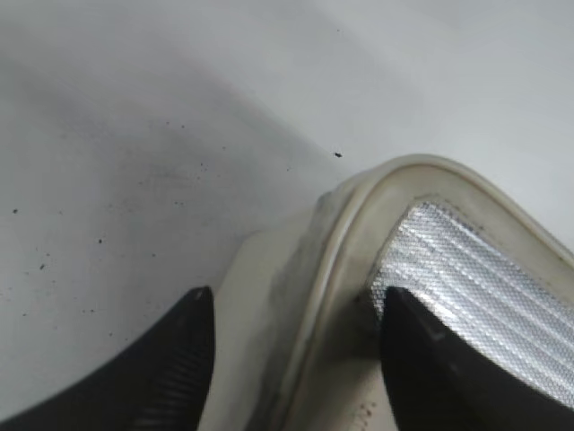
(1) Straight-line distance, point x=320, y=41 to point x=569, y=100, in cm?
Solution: 20.1 cm
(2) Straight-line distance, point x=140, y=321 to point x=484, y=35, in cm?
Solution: 30.5 cm
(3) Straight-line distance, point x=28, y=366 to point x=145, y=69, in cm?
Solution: 16.9 cm
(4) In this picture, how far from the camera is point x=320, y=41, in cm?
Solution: 29.2 cm
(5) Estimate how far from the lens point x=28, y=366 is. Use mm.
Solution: 220 mm
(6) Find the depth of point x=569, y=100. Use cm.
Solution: 34.0 cm
